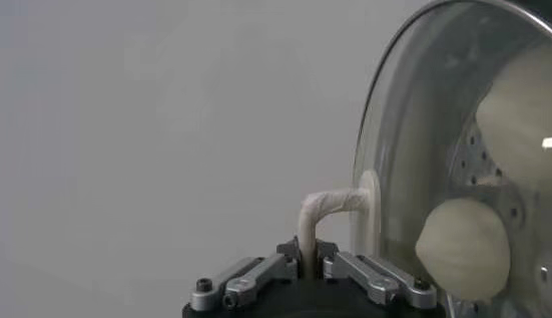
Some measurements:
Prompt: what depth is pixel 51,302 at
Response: 18.1 inches

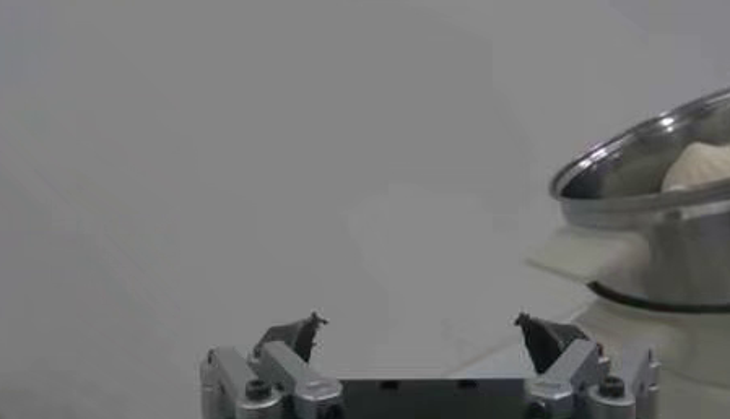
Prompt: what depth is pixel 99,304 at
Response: 24.3 inches

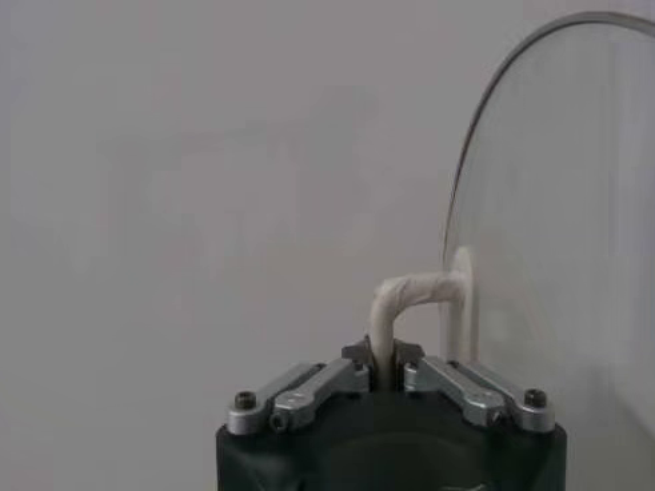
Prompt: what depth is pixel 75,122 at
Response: 21.5 inches

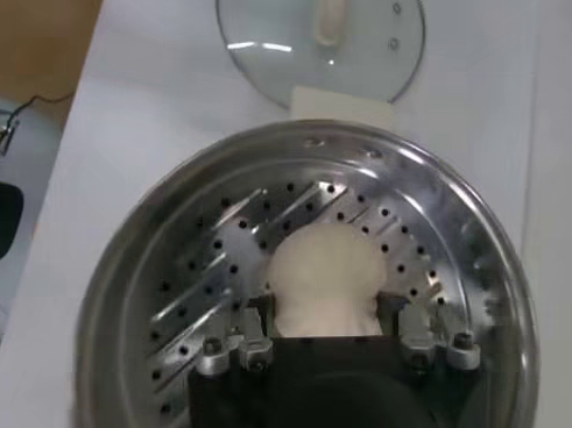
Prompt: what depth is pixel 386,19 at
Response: 20.8 inches

